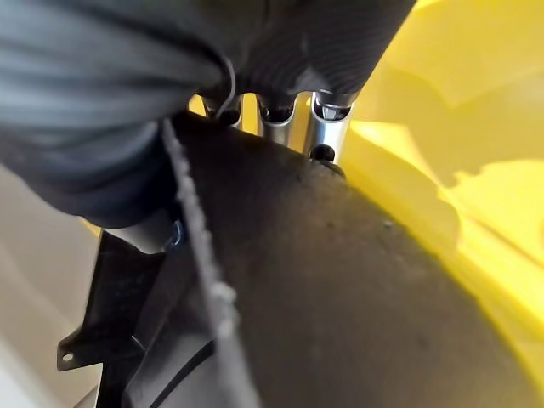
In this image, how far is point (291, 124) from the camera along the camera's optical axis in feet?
0.392

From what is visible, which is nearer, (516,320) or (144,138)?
(144,138)

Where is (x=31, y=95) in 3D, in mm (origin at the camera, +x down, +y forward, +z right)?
(-19, 42, -36)

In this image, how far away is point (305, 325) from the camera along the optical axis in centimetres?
5.2

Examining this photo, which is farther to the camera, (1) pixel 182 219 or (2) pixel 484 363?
(1) pixel 182 219

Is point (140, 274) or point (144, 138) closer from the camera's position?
point (144, 138)

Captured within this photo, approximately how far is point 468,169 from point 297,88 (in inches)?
4.75

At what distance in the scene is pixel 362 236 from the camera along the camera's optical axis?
7.3 cm

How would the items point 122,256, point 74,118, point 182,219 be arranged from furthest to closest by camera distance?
point 122,256 > point 182,219 > point 74,118

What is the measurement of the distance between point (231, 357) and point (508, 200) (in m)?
0.167

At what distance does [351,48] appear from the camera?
0.219ft

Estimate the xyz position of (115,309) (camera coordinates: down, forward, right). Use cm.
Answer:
(4.6, 13.5, -7.2)

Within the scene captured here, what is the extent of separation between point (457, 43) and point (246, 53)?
14.2cm

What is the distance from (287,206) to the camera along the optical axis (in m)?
0.070

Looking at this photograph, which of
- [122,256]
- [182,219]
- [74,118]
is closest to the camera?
[74,118]

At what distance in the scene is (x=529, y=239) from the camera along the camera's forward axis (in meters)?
0.137

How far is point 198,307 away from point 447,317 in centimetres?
7.0

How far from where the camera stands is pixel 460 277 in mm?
149

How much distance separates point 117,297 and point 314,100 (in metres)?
0.126

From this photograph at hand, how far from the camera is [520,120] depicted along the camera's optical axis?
13.2cm

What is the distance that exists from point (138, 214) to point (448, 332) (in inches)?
3.36

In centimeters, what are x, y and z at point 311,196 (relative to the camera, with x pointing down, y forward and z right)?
(-0.6, 7.5, 1.5)

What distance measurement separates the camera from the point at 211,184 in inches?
2.59
